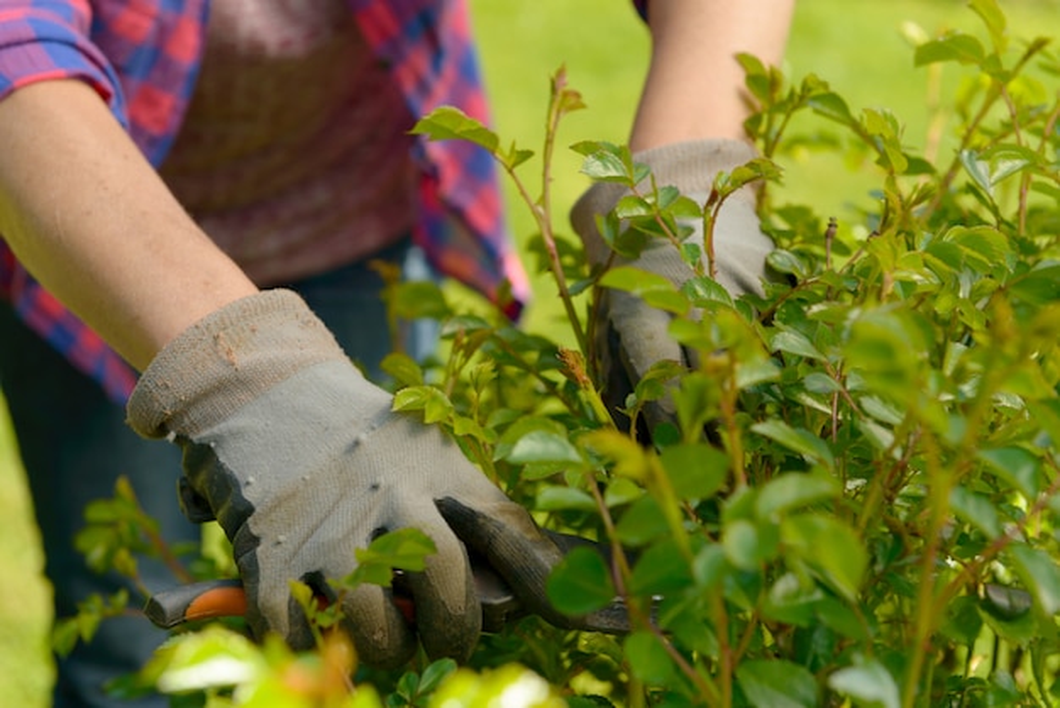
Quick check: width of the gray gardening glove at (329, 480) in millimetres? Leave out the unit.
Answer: 100
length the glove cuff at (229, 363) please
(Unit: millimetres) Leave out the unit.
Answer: 93
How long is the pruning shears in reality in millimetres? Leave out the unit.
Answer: 196
